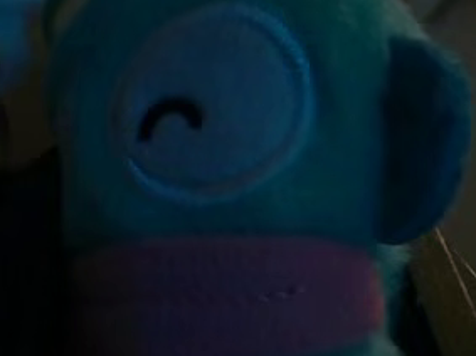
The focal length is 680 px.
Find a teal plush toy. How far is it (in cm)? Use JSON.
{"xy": [261, 120], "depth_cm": 7.3}
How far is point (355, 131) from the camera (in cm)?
7.2
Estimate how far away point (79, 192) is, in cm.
7.8
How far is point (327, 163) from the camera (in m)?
0.07
